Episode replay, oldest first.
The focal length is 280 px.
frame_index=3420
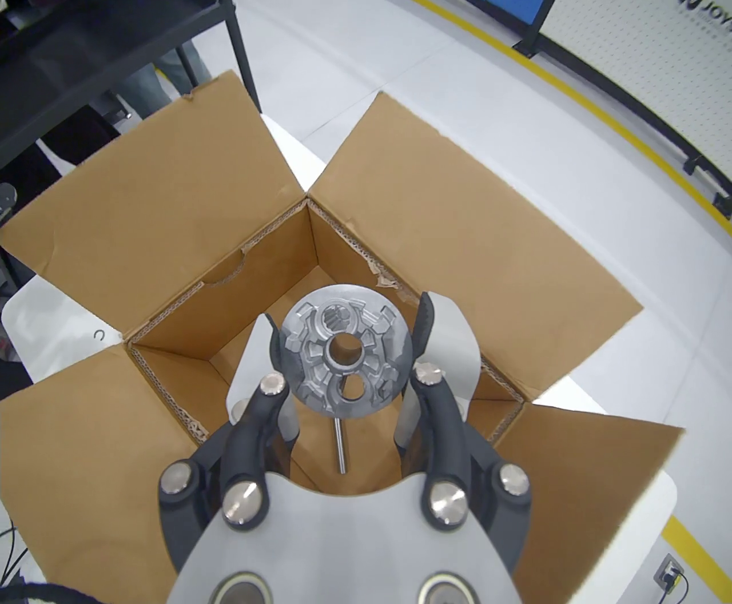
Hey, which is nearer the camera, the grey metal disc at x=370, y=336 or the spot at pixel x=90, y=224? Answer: Pretty sure it's the grey metal disc at x=370, y=336.
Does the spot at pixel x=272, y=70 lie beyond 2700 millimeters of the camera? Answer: no
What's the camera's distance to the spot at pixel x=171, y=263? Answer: The spot at pixel x=171, y=263 sits about 242 millimeters away.
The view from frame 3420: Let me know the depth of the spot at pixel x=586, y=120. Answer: 1375 millimeters, roughly.
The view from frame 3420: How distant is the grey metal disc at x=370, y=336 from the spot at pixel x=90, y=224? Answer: Looks like 236 millimeters.
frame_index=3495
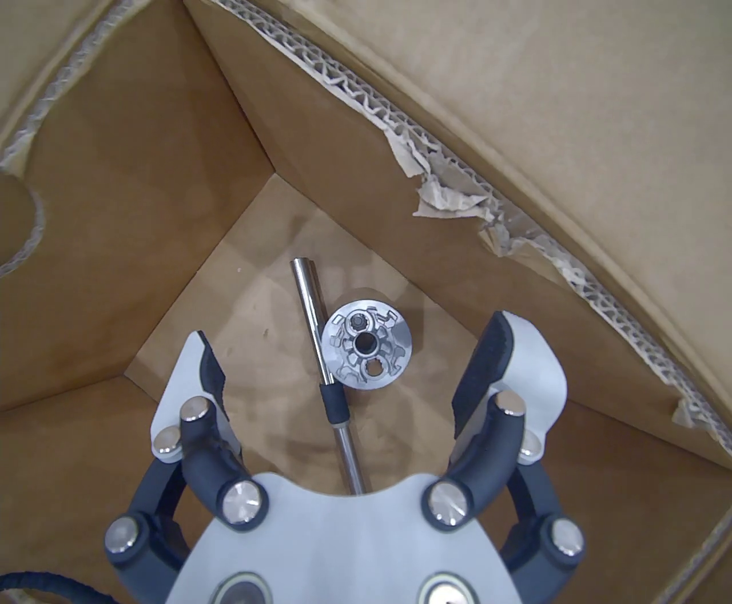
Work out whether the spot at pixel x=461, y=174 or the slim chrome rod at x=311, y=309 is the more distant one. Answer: I'd go with the slim chrome rod at x=311, y=309.
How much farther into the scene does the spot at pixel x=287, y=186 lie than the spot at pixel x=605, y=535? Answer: The spot at pixel x=287, y=186 sits 94 millimeters further back.
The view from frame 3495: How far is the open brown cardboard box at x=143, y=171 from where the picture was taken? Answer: Its depth is about 121 millimeters.
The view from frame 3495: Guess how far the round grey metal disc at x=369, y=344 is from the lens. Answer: Estimated at 189 millimeters.
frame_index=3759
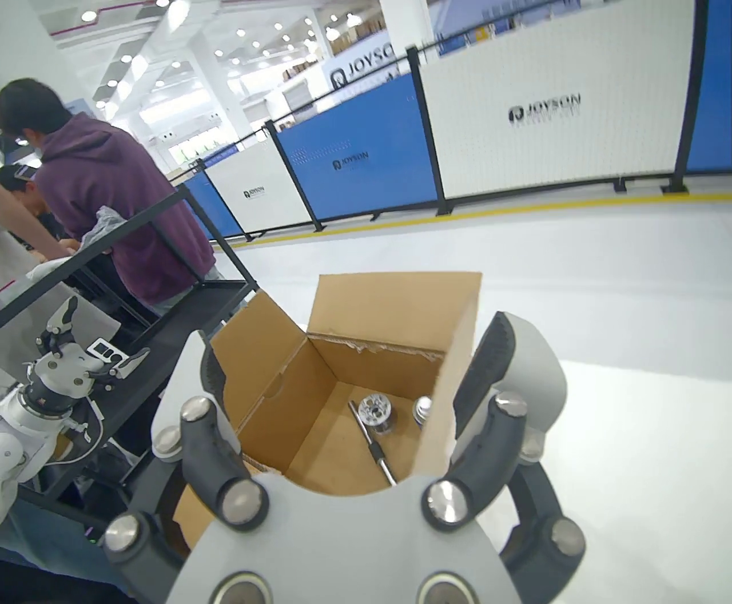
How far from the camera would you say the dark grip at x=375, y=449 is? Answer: 456 millimeters from the camera.
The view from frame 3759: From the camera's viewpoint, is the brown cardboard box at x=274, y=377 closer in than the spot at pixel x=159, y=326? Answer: yes
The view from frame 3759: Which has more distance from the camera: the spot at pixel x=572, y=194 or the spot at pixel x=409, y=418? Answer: The spot at pixel x=572, y=194 is deeper.
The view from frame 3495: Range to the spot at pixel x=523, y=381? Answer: Estimated at 79 millimeters.
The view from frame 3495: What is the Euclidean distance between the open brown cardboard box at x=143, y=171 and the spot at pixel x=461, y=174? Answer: I get 137 millimeters.
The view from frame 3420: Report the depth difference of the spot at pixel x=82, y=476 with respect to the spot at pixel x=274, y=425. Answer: By about 102 millimeters.
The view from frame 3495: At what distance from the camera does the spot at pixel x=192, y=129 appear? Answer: Its depth is about 127 millimeters.
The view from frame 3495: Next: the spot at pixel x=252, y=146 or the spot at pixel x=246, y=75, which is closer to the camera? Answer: The spot at pixel x=246, y=75 is in front.
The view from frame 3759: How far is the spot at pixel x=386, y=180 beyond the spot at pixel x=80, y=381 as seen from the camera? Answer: 1937 millimeters, approximately.
